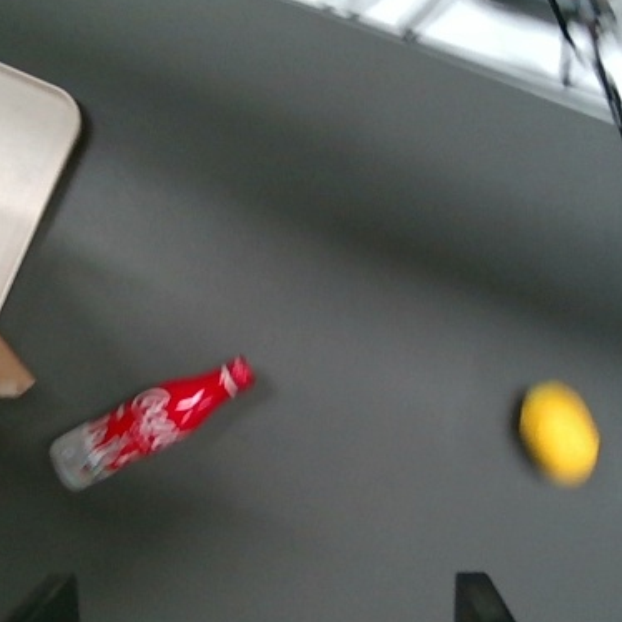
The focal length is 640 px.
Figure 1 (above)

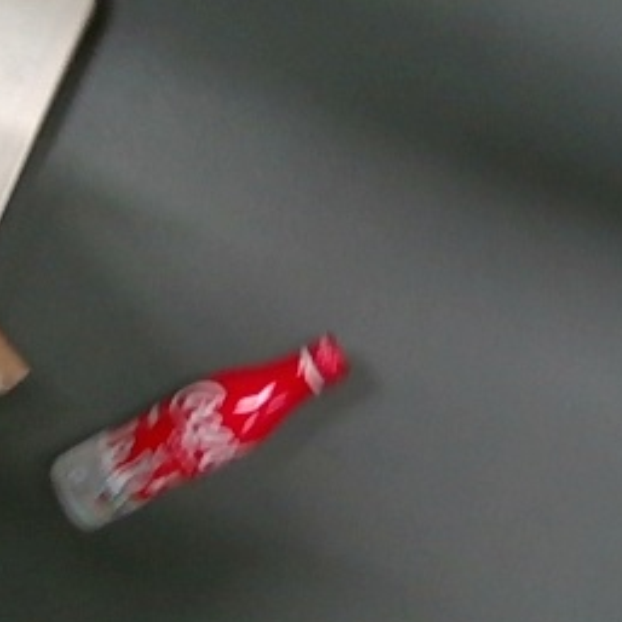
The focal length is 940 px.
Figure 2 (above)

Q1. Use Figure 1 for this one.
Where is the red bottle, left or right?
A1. left

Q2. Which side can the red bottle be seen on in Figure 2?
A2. left

